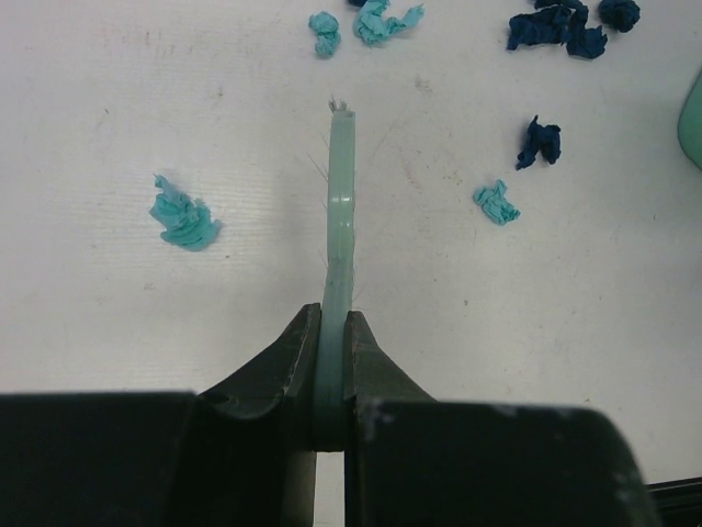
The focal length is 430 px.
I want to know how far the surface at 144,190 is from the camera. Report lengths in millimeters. Somewhere near 372 mm.
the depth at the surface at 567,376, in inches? 18.6 in or so.
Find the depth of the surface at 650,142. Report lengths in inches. That's 19.2 in.
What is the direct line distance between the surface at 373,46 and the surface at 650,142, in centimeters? approx 33.8 cm
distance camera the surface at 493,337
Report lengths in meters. Somewhere near 0.450 m.
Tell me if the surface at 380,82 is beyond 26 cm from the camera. Yes
